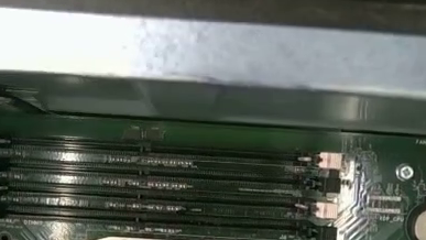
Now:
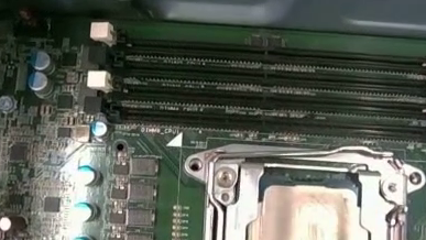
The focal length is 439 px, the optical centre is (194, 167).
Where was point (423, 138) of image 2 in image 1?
[295, 229]
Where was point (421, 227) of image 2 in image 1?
out of view
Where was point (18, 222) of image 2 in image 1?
out of view
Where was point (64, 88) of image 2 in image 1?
out of view
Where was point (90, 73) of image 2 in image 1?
out of view
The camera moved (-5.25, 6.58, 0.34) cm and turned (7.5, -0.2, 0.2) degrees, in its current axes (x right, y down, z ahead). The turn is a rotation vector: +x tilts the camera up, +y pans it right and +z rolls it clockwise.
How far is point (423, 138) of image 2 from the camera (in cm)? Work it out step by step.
Match in image 1: (295, 229)
Lens distortion: small
Corrected for the turn = (295, 229) rotated by (-7.5, 0.2, -0.2) degrees = (300, 289)
Disparity in y = 289 - 138 = 151 px
Pixels from centre = 289 - 167 = 122 px
Depth = (focal length × move down - pixels from centre × move ahead) / disparity = (439 × 6.58 - 122 × 0.34) / 151 = (2888.62 - 41.48) / 151 = 2847.14 / 151 = 18.9 cm
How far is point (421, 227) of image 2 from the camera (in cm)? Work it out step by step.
Match in image 1: out of view, so can't triangulate
Depth ≈ 18.4 cm
